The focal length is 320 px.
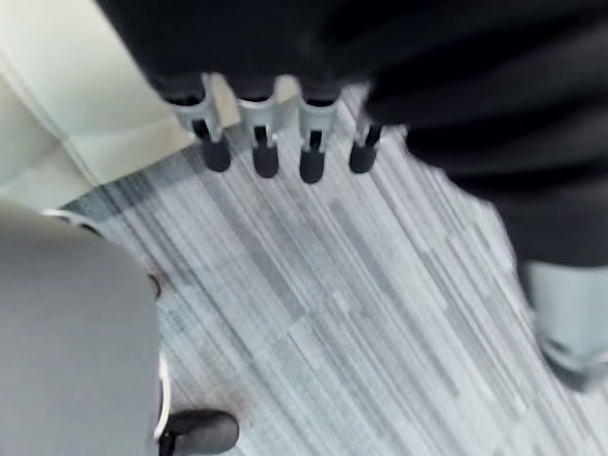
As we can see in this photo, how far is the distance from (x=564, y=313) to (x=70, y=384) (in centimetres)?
23.8

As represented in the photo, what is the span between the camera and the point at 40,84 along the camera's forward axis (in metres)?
0.228

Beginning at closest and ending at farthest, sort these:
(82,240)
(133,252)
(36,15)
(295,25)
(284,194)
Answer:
1. (295,25)
2. (82,240)
3. (36,15)
4. (133,252)
5. (284,194)

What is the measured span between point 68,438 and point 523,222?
0.209 meters

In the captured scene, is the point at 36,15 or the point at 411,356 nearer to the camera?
the point at 36,15

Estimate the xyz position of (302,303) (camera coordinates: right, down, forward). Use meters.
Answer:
(-0.002, 0.152, 0.649)

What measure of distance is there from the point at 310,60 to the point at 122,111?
0.240 metres

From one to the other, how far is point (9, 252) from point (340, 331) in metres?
0.606

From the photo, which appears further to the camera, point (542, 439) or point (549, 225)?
point (542, 439)

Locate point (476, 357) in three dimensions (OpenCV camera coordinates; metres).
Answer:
(0.404, 0.304, 0.760)

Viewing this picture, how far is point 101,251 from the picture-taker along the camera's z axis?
0.169m

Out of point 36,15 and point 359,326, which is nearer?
point 36,15

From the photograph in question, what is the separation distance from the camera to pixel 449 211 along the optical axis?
0.795 metres

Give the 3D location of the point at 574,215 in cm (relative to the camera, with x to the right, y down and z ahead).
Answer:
(10.4, -0.5, 12.6)

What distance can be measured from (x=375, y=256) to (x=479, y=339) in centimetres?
33.4

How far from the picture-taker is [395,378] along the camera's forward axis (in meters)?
0.690

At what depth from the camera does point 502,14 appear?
0.085 m

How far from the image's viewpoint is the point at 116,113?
284 mm

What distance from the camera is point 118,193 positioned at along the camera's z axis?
562 millimetres

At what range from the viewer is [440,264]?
765 millimetres

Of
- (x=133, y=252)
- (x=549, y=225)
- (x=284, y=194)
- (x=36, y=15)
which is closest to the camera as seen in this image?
(x=549, y=225)

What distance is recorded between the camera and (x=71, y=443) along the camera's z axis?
13.2 centimetres

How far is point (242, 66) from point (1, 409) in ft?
0.478
